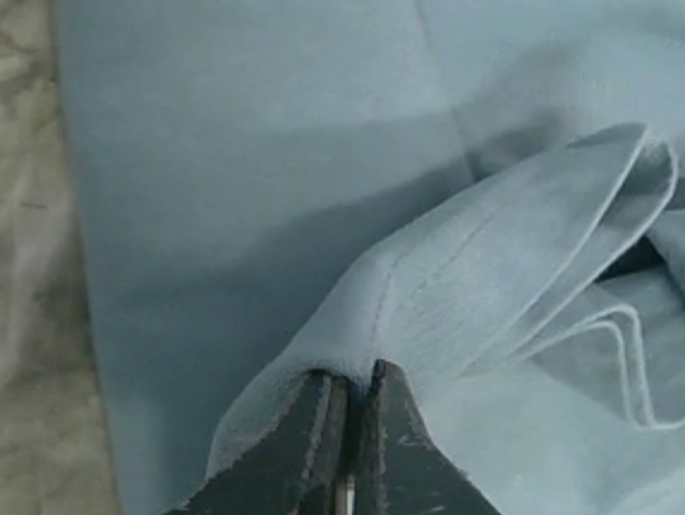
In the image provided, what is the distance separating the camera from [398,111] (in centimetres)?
19.9

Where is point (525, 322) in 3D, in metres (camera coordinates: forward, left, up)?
(0.179, -0.035, -0.012)

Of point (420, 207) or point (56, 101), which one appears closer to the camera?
point (56, 101)

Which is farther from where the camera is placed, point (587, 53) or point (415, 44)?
point (587, 53)

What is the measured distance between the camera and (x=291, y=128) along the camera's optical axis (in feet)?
0.61

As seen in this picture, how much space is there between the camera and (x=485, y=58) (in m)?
0.21

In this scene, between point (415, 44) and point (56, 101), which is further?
point (415, 44)

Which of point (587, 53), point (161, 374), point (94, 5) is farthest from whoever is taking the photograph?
point (587, 53)

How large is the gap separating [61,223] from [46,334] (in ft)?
0.07

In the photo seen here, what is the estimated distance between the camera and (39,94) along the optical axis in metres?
0.16

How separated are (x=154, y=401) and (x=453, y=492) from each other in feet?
0.35

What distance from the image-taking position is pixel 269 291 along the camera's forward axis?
192 millimetres

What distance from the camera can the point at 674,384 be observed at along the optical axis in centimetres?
23.0

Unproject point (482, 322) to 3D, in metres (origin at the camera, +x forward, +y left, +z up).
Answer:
(0.167, -0.025, -0.012)

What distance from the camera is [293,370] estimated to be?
148 mm

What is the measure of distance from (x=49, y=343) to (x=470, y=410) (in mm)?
97

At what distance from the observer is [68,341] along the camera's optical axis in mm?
177

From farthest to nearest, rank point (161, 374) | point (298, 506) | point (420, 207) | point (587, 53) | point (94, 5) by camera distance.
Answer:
point (587, 53) > point (420, 207) > point (161, 374) > point (94, 5) > point (298, 506)

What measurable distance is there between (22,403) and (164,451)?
30 mm

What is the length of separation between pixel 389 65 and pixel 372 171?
0.02 metres

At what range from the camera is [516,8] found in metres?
0.21

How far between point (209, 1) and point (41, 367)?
7.4 cm

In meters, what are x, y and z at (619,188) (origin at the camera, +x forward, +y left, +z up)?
(0.191, -0.057, 0.014)
